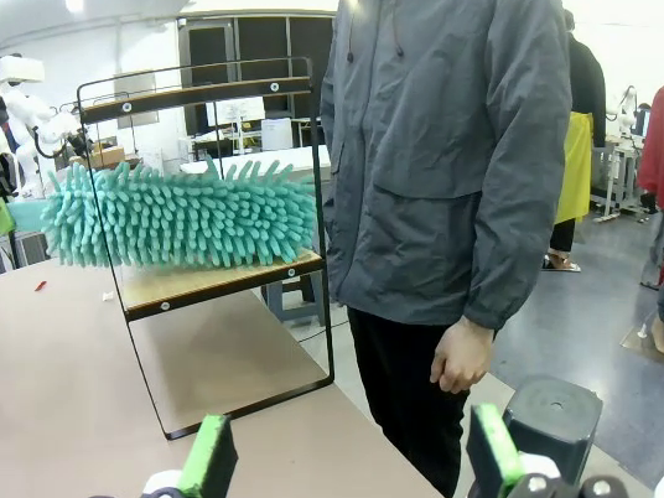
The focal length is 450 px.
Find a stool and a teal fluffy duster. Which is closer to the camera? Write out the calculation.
Stool: at (550, 416), depth ~ 104.0 cm
Teal fluffy duster: at (185, 219), depth ~ 41.8 cm
Depths: 41.8 < 104.0
Closer: teal fluffy duster
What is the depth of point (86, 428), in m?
0.460
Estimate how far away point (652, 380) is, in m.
1.638
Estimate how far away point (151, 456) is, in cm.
42.6
